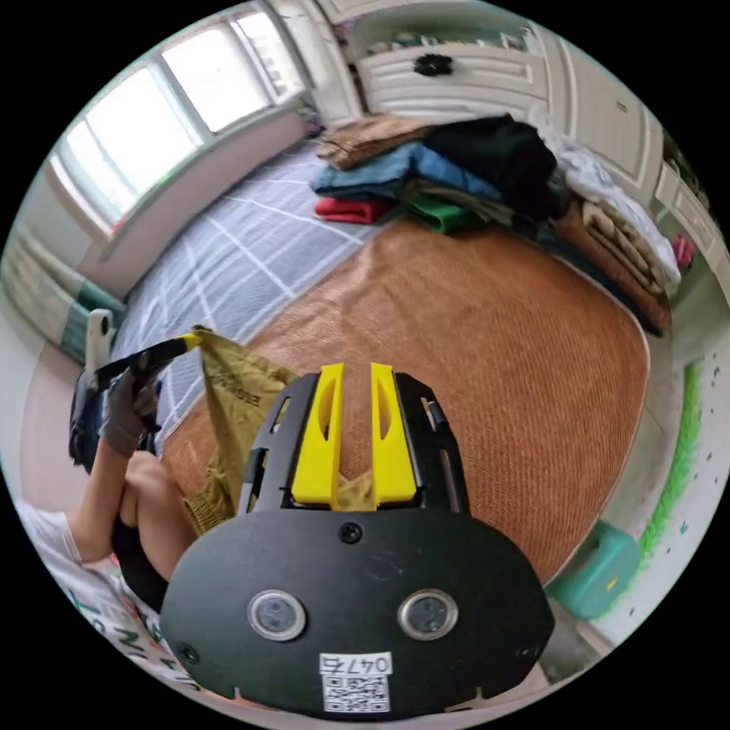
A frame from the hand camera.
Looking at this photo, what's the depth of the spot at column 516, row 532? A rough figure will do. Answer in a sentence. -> The camera is 195 mm from the spot at column 516, row 532.
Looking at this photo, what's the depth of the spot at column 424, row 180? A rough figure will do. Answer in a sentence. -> The camera is 379 mm from the spot at column 424, row 180.
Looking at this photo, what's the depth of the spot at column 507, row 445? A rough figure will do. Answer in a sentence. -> The camera is 248 mm from the spot at column 507, row 445.
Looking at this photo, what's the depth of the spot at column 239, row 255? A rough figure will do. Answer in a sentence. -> The camera is 597 mm from the spot at column 239, row 255.
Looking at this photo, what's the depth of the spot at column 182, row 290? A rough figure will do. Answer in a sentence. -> The camera is 634 mm from the spot at column 182, row 290.
